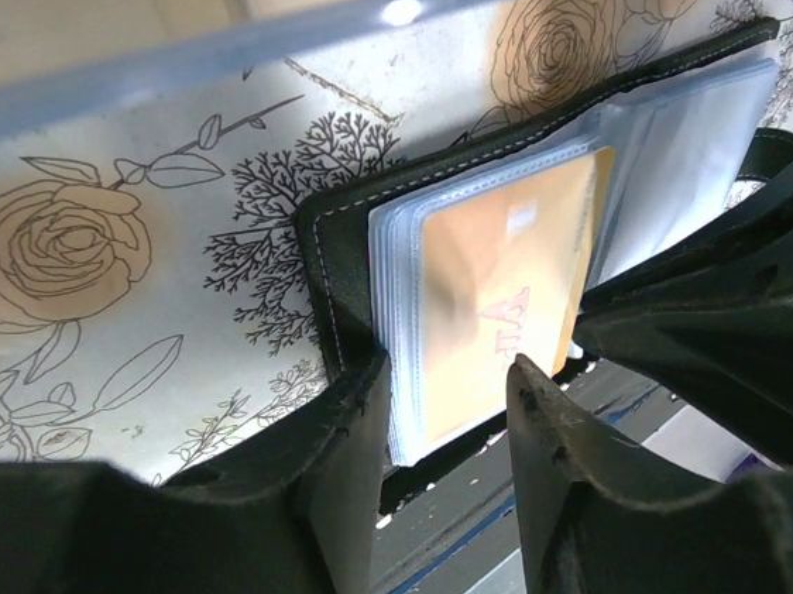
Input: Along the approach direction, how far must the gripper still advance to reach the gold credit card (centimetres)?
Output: 1.8 centimeters
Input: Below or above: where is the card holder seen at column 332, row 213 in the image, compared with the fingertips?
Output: above
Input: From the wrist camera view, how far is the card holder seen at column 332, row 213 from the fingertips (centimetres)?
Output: 5.1 centimeters
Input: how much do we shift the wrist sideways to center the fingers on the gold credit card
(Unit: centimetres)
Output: right: 1.4 centimeters
